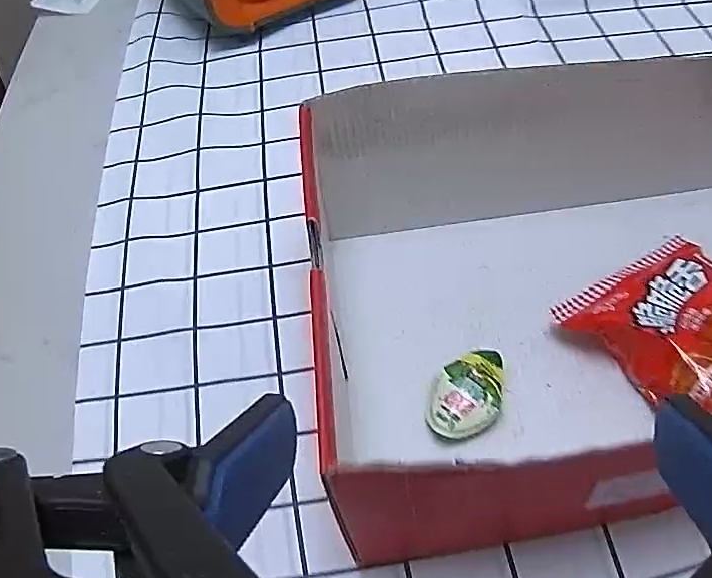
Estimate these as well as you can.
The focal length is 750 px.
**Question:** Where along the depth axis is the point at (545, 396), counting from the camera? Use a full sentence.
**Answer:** The distance between the lens and the point at (545, 396) is 14.9 inches.

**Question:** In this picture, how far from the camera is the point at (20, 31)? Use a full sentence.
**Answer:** In camera coordinates, the point at (20, 31) has a depth of 40.0 inches.

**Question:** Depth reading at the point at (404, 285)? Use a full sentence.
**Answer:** Relative to the camera, the point at (404, 285) sits at a depth of 17.0 inches.

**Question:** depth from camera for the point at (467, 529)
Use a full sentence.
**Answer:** The point at (467, 529) lies at roughly 11.9 inches from the camera.

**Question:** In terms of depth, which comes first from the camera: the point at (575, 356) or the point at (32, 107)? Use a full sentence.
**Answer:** Of the point at (575, 356) and the point at (32, 107), the shallower in depth is the point at (575, 356).

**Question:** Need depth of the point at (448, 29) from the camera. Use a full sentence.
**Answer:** The point at (448, 29) lies at roughly 23.3 inches from the camera.

